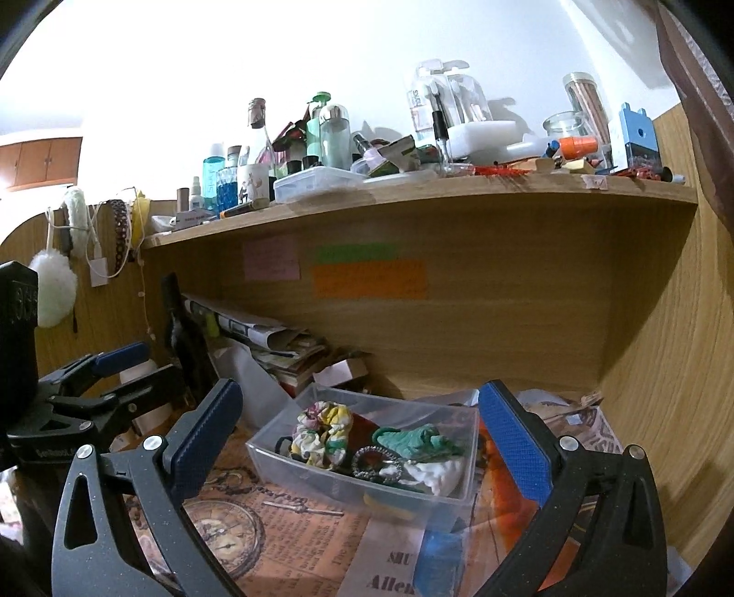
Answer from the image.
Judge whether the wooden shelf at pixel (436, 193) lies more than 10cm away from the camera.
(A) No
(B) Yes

B

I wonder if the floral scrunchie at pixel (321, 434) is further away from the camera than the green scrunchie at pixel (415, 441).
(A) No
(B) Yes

B

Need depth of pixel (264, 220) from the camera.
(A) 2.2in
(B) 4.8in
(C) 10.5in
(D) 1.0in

C

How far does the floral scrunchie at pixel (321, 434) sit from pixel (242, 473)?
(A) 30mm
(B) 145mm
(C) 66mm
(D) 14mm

B

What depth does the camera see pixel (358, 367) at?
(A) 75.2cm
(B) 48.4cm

B

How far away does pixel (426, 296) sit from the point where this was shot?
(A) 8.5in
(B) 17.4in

B

